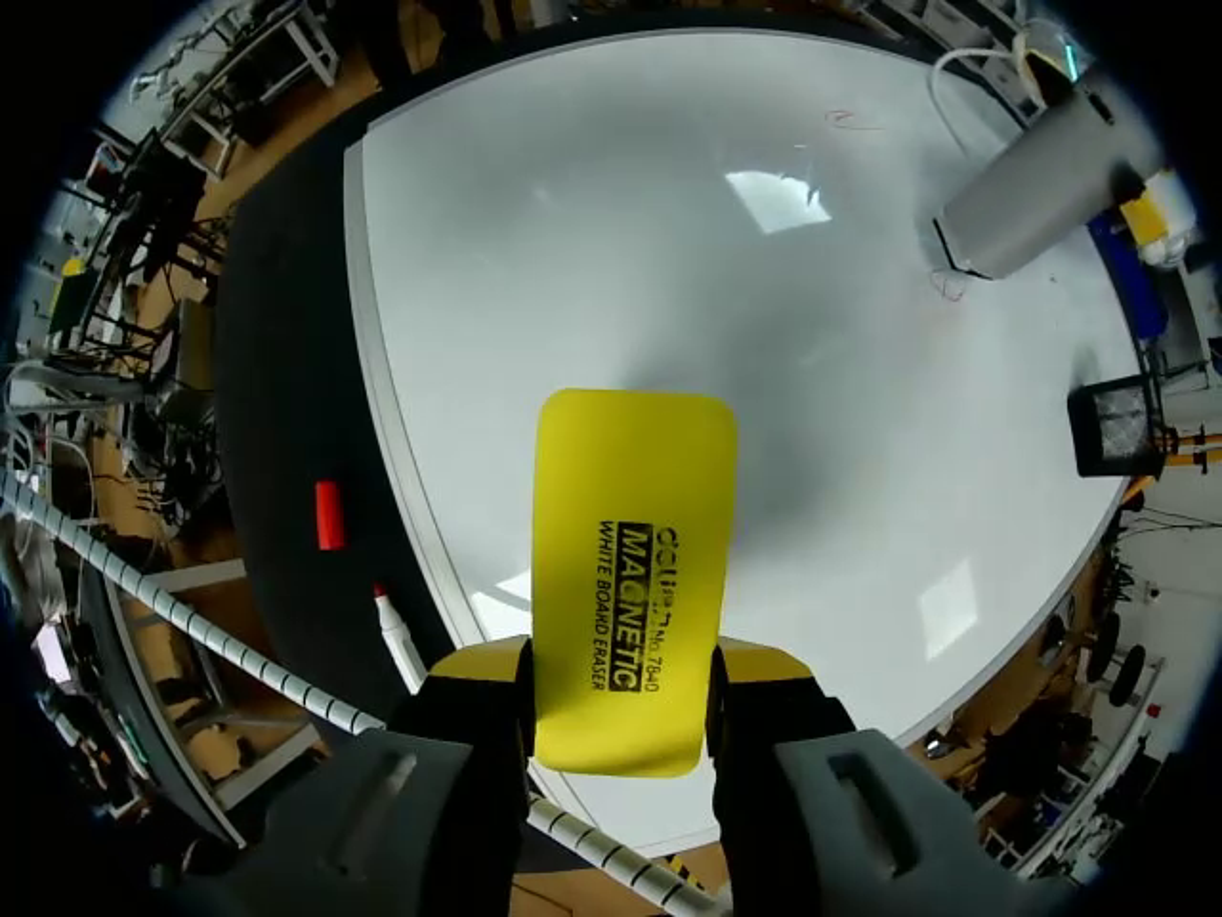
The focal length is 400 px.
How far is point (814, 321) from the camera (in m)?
0.18
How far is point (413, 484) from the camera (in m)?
0.18
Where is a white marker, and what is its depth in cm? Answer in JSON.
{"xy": [392, 625], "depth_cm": 17.5}
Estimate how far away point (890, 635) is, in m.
0.17
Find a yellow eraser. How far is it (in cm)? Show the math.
Location: (634, 467)
Endpoints: (534, 579), (723, 588)
Size in pixels = √((723 - 534)² + (588 - 579)²) = 189 px
Actual size ≈ 4.3 cm
Distance from the camera = focal length · actual size / size in pixels = 400 · 4.3 / 189 = 9.1 cm
